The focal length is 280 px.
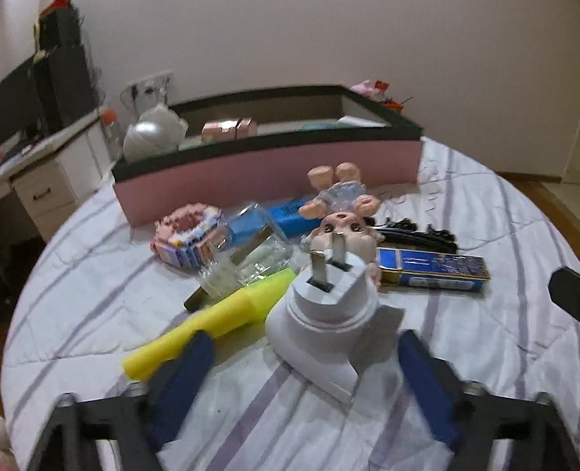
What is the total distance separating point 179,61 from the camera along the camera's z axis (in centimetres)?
101.7

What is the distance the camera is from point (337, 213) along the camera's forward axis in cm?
15.7

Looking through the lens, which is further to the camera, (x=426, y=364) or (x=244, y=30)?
(x=244, y=30)

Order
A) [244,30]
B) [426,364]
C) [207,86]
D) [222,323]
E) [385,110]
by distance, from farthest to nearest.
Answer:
[207,86] > [244,30] > [385,110] > [222,323] > [426,364]

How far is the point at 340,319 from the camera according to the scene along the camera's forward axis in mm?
95

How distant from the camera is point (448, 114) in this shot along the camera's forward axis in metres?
1.379

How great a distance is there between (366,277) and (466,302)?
3.50 inches

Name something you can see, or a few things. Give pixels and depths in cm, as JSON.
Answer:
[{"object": "white plug adapter", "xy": [332, 317], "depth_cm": 9.4}, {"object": "striped quilt", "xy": [291, 446], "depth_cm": 8.9}]

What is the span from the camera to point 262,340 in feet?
0.431

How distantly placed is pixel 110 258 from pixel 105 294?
1.59 inches

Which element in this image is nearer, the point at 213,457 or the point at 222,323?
the point at 213,457

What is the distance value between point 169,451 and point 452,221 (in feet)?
0.807

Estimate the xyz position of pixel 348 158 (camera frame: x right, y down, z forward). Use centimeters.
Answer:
(4.9, -6.6, 22.3)

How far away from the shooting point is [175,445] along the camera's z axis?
0.088 meters

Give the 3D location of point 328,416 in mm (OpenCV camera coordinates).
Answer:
(16, 78, 99)

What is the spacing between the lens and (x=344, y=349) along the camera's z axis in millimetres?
99

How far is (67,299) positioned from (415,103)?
166.8 centimetres

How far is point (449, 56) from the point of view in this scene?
113.8cm
